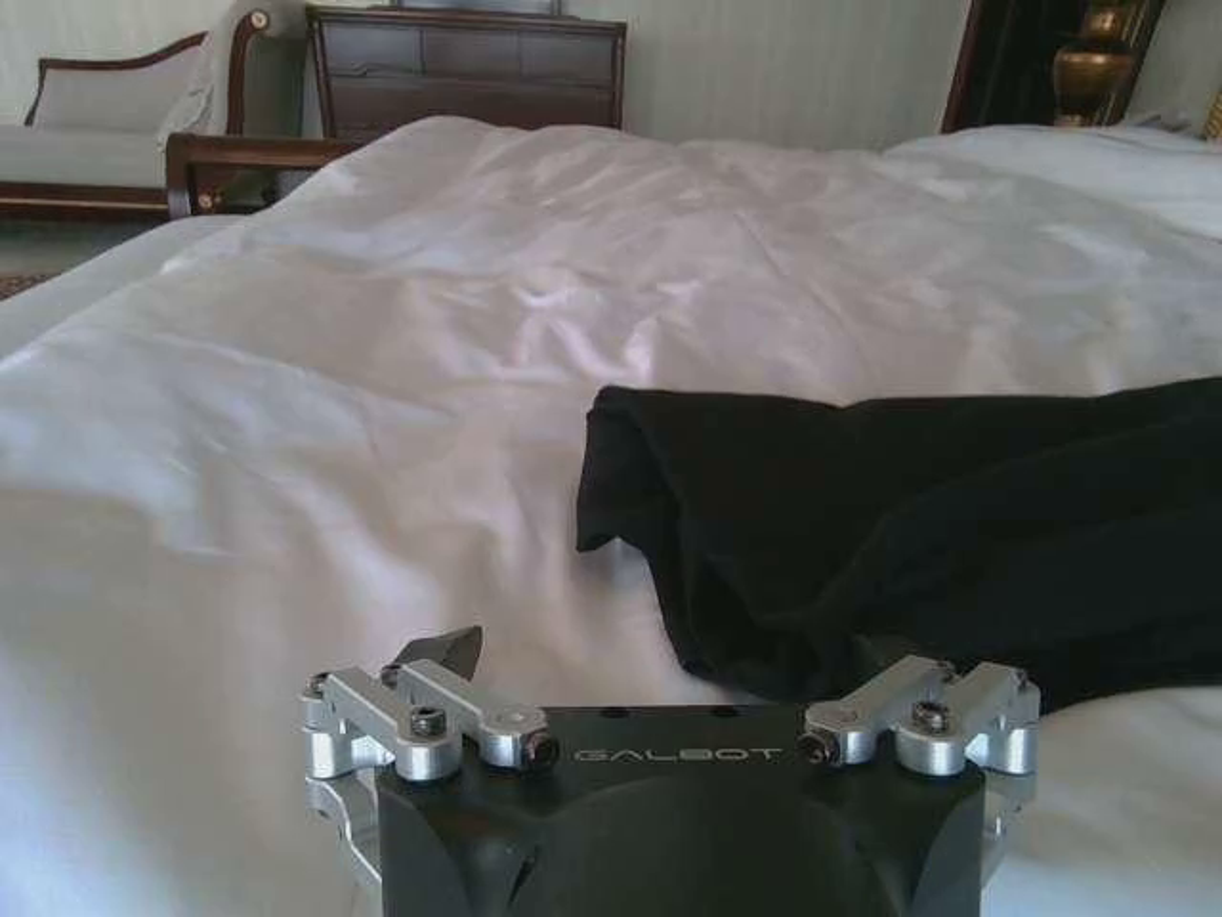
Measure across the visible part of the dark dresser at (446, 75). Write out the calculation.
True span ≈ 113.9 cm
Endpoints: (318, 73), (623, 80)
Span in pixels = √((623 − 318)² + (80 − 73)²) = 305 px
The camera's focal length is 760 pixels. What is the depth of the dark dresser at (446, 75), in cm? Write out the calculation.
Distance from the camera = focal length × true span / span in pixels = 760 × 113.9 / 305 = 283.8 cm
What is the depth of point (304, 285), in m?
0.464
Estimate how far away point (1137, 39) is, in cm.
225.5
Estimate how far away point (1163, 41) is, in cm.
228.6
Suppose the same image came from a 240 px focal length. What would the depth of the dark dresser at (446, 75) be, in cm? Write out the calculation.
Distance from the camera = focal length × true span / span in pixels = 240 × 113.9 / 305 = 89.6 cm
